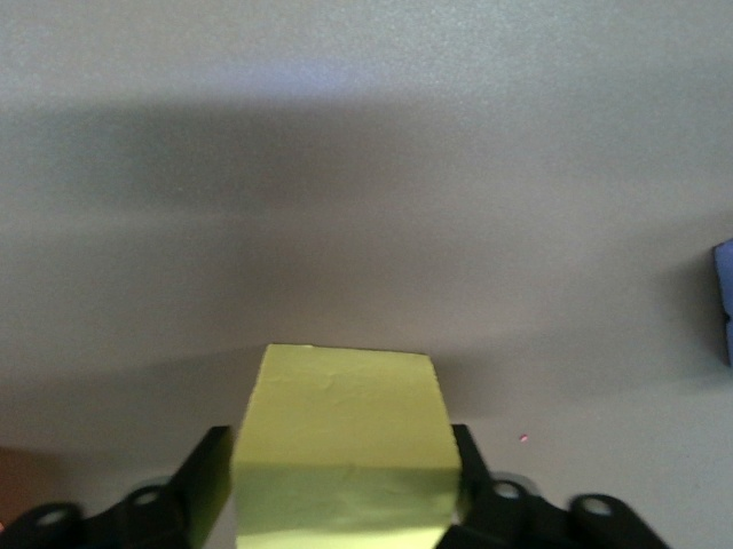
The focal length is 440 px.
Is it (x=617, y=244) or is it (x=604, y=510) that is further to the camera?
(x=617, y=244)

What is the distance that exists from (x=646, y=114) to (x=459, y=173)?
0.200 ft

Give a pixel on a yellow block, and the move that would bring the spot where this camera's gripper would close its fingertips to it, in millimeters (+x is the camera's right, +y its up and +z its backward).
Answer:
[345,430], offset (4, 15, 35)

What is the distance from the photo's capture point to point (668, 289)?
16.3 centimetres

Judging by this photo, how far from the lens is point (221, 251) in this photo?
0.498ft

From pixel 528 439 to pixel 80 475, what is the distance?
0.632 feet

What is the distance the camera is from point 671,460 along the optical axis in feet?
0.65

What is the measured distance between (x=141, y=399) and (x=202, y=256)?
68mm

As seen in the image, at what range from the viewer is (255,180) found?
14.3 centimetres

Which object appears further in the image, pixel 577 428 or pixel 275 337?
pixel 577 428

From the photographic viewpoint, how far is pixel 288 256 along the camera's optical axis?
153 millimetres

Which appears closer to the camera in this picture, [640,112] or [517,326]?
[640,112]

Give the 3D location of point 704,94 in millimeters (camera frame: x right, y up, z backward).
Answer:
(105, 57, -137)

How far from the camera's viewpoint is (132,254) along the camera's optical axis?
5.95 inches

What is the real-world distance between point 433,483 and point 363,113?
0.11m

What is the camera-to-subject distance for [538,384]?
0.18m

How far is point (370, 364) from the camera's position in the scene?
160 millimetres

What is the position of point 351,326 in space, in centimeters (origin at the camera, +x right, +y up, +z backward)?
(-0.7, -1.9, -16.5)
